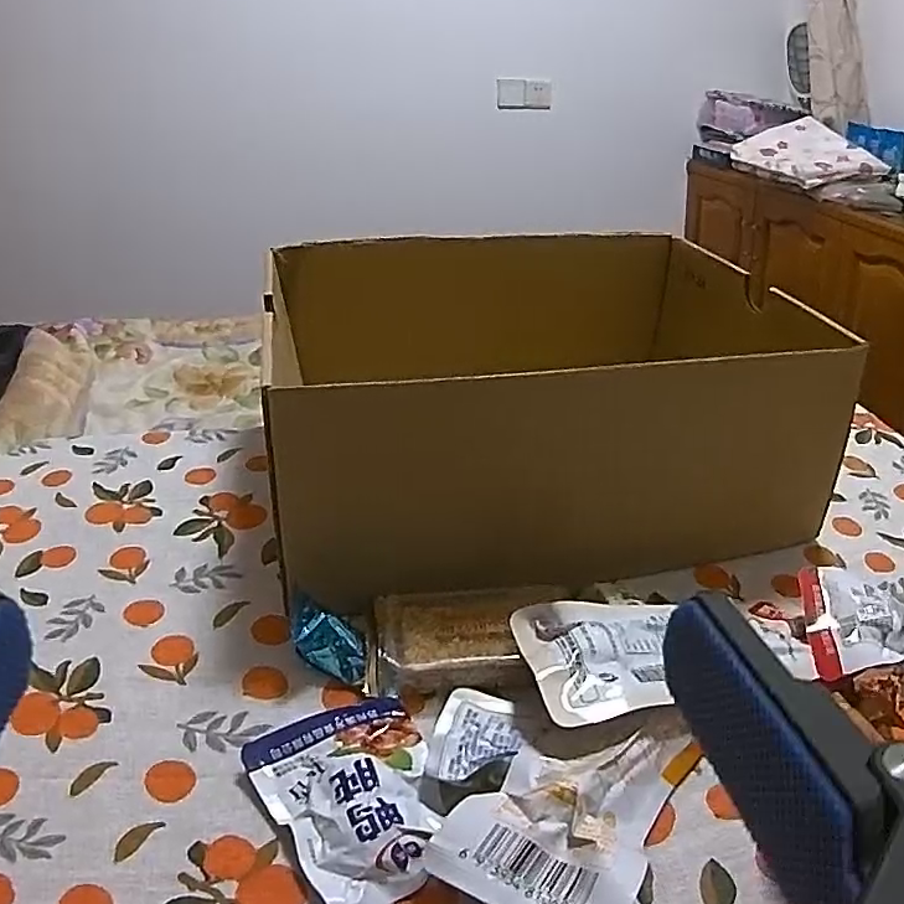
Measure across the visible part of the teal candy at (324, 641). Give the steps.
True size ≈ 3.8 cm
Edges: (291, 621), (366, 667)
Size in pixels = sqrt((366 - 291)^2 + (667 - 621)^2) = 88 px
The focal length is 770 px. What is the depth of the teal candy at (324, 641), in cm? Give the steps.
Distance from the camera = focal length * true size / size in pixels = 770 * 3.8 / 88 = 33.2 cm
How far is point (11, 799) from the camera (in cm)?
24.5
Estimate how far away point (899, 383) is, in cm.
139.9
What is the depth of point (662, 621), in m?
0.302
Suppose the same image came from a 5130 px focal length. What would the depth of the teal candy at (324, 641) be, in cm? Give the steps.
Distance from the camera = focal length * true size / size in pixels = 5130 * 3.8 / 88 = 221.5 cm
